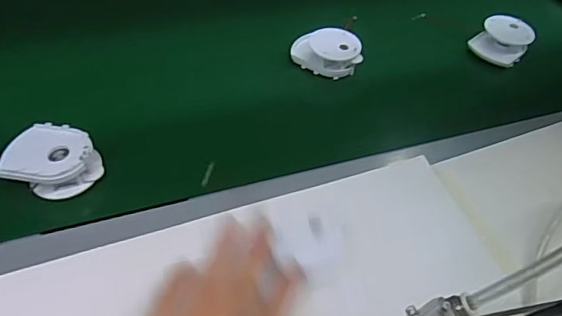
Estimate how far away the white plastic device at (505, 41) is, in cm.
67.7
